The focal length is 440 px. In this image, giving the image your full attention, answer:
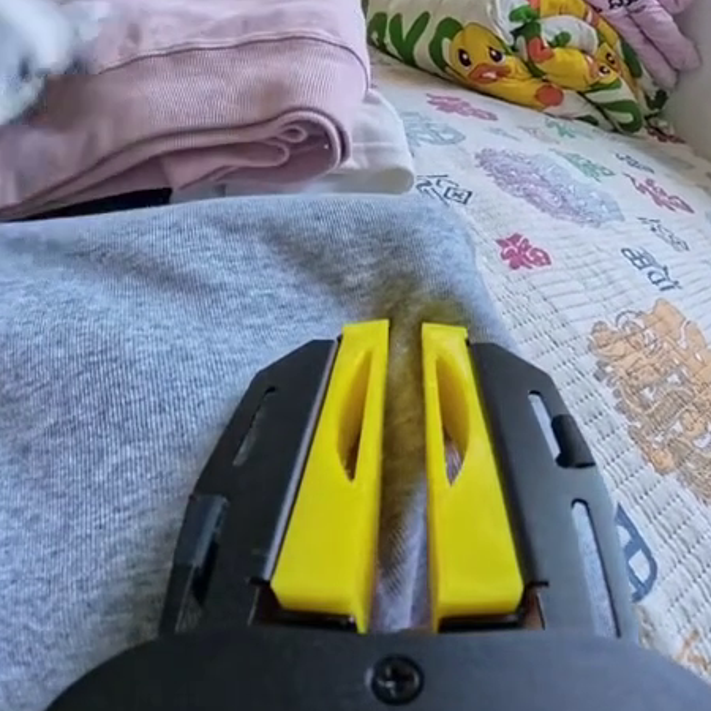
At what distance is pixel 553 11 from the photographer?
929 mm

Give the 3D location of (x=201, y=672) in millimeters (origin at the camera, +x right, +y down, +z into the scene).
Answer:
(-21, 42, 49)

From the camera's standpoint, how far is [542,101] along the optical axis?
1.065 metres

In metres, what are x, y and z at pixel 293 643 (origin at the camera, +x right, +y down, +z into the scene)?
(-0.009, 0.038, 0.052)

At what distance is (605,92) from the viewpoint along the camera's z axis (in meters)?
1.060

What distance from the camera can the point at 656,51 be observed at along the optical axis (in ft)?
3.438

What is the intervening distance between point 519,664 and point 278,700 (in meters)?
0.030

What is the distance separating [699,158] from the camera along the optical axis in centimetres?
113.7

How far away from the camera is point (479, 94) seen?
1071mm

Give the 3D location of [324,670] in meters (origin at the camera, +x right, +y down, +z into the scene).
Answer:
(-0.005, 0.040, 0.048)

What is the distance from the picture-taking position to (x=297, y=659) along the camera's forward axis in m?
0.050

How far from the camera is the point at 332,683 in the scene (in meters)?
0.047

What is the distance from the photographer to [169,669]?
0.049 meters
